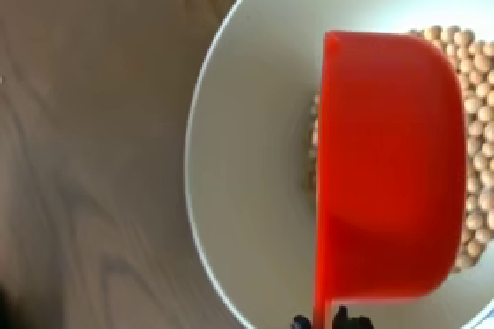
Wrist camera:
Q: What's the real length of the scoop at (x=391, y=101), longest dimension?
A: Around 5.0 centimeters
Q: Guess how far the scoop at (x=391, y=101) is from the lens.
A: Around 10.0 centimeters
